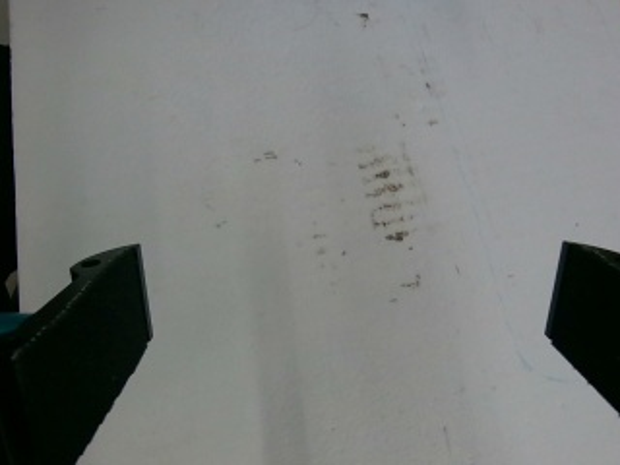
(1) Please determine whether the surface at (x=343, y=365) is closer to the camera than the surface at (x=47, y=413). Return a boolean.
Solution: false
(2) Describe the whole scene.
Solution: A plain whitish surface fills most of the view, with brown smudges and specks scattered around its middle and upper part. Two dark gripper fingers reach in from the left and right edges, with nothing held between them. A faint blue line runs along the right side of the surface.
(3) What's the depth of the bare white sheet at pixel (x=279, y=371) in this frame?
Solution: The camera is 26 centimeters from the bare white sheet at pixel (x=279, y=371).
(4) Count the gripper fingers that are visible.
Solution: There are two gripper fingers visible.
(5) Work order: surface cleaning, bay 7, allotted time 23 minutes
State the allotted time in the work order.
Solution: The allotted time is 23 minutes.
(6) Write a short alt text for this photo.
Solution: A pale, scuffed surface with brown marks, seen between two dark gripper fingers.
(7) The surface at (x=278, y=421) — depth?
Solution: That's 25 centimeters.
